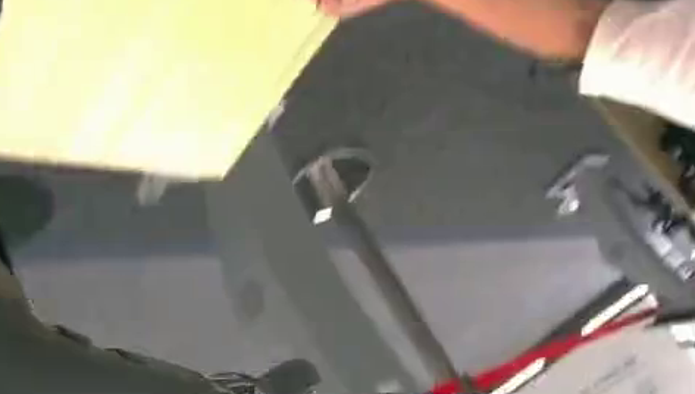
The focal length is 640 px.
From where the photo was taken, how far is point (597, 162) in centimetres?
325.2

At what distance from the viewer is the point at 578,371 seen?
20.136ft

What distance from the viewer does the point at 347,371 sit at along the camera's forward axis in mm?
1300

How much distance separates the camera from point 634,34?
2.022 feet

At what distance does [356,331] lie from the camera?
1.401 meters

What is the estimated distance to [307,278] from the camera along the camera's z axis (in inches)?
57.63

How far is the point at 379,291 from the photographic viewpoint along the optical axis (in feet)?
6.456

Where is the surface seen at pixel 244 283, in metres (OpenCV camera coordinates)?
(-0.237, 0.204, 1.500)

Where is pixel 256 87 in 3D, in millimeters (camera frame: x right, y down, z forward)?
(-78, -94, 576)

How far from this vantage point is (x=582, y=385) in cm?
609.8

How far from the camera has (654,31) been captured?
2.019ft
